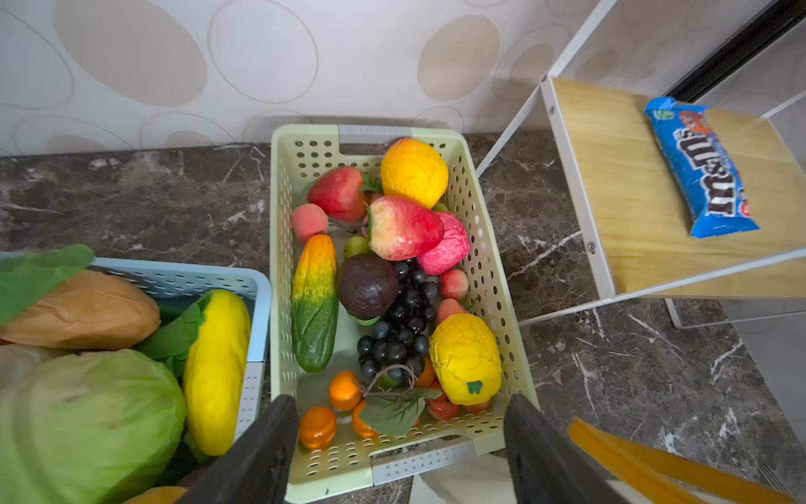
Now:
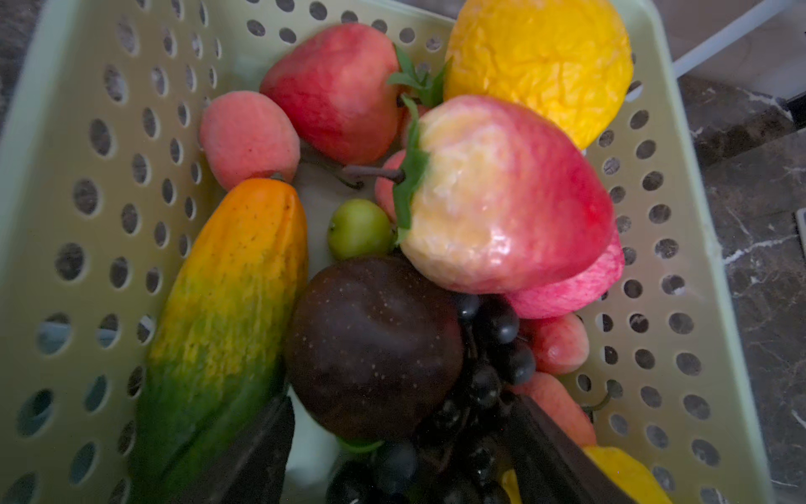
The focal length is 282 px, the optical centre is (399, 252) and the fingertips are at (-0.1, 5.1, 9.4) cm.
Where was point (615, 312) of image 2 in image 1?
[473, 264]
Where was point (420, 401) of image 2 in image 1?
[381, 296]
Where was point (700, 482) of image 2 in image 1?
[504, 332]
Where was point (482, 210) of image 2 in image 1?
[389, 231]
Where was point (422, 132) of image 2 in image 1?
[370, 210]
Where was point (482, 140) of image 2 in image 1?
[385, 211]
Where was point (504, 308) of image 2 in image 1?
[418, 267]
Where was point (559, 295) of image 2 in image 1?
[438, 258]
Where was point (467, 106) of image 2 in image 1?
[381, 201]
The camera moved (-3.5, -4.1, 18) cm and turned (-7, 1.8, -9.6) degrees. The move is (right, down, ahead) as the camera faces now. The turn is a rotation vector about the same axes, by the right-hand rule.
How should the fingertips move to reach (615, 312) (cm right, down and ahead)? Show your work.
Same point in image 1: (473, 264)
Lens distortion: small
Without the rotation = (473, 264) rotated by (7, -1.8, 9.6) degrees = (463, 241)
Parallax in x = 463 - 615 = -152 px
Pixels from centre = 463 - 399 = 64 px
Depth = (focal length × move right - pixels from centre × move ahead) / parallax = (282 × (-3.5) - 64 × 18) / (-152) = (-987 - 1152) / (-152) = -2139 / (-152) = 14.1 cm
Right of the camera ≈ 10.9 cm
Down from the camera ≈ 2.8 cm
From the fingertips = (right, down, depth) - fingertips = (10.9, 2.8, 14.1) - (-0.1, 5.1, 9.4) = (11.0, -2.3, 4.7) cm
Between the fingers? no
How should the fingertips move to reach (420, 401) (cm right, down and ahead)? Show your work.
Same point in image 1: (381, 296)
Lens distortion: small
Without the rotation = (381, 296) rotated by (7, -1.8, 9.6) degrees = (368, 257)
Parallax in y = 257 - 401 = -144 px
Pixels from centre = 257 - 252 = 5 px
Depth = (focal length × move down - pixels from centre × move ahead) / parallax = (282 × (-4.1) - 5 × 18) / (-144) = (-1156.2 - 90) / (-144) = -1246.2 / (-144) = 8.7 cm
Right of the camera ≈ 0.6 cm
Down from the camera ≈ 4.3 cm
From the fingertips = (right, down, depth) - fingertips = (0.6, 4.3, 8.7) - (-0.1, 5.1, 9.4) = (0.7, -0.8, -0.7) cm
Between the fingers? maybe
